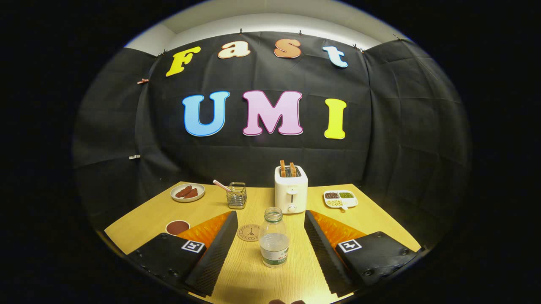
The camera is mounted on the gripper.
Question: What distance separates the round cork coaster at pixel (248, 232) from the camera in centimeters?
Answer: 36.8

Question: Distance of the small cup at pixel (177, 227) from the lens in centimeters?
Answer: 26.6

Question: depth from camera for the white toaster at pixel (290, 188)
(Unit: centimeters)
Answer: 46.1

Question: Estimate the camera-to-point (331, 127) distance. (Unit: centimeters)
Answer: 76.3

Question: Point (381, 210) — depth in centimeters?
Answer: 41.4

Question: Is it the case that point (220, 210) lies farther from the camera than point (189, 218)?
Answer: yes

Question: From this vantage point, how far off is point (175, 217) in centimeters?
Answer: 39.3

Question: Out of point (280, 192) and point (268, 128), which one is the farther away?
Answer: point (268, 128)

